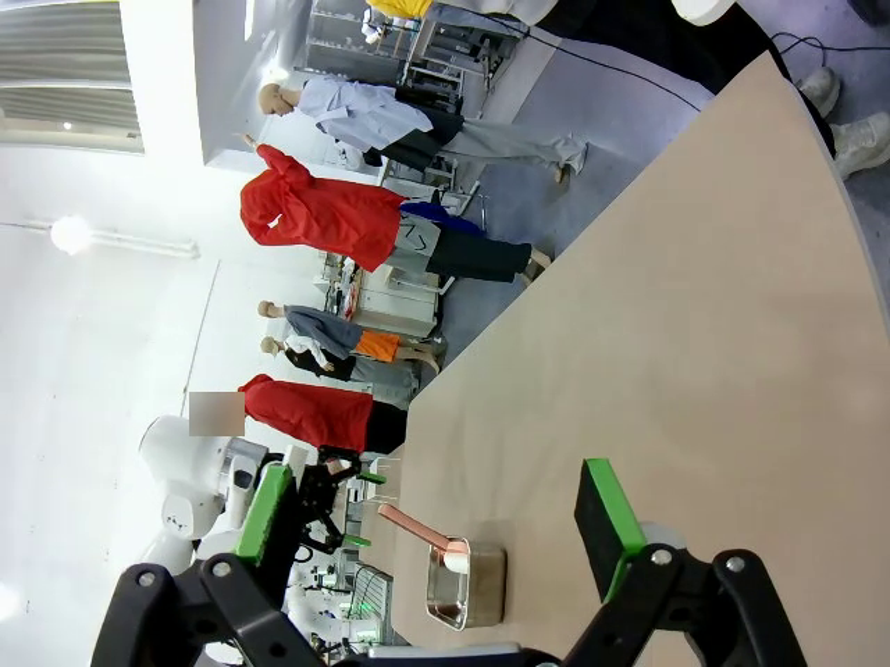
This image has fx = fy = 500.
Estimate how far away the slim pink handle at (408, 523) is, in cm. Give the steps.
Actual span ~ 10.9 cm
Edge pixels: (379, 507), (448, 546)
Span in pixels = sqrt((448 - 379)**2 + (546 - 507)**2) = 79 px
Distance = focal length * actual span / span in pixels = 500 * 10.9 / 79 = 69.0 cm
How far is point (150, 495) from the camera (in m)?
4.218
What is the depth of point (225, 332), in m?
4.918
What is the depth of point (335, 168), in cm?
407.6
